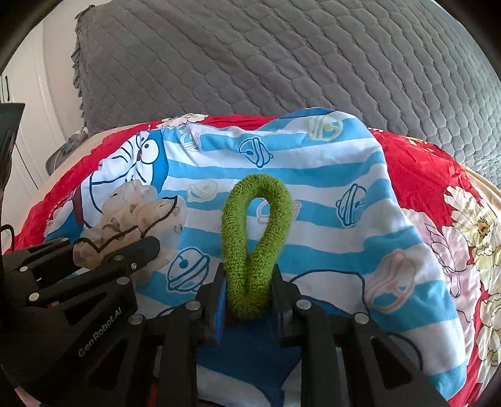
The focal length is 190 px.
[request] Quick check: width of the fuzzy green scrunchie at column 249, row 273, in millimeters?
[reply] approximately 36 millimetres
[request] Say how far the quilted grey headboard cover at column 202, row 68 is from the blue striped cartoon cloth at column 353, row 255. [millimeters]
[reply] approximately 462 millimetres
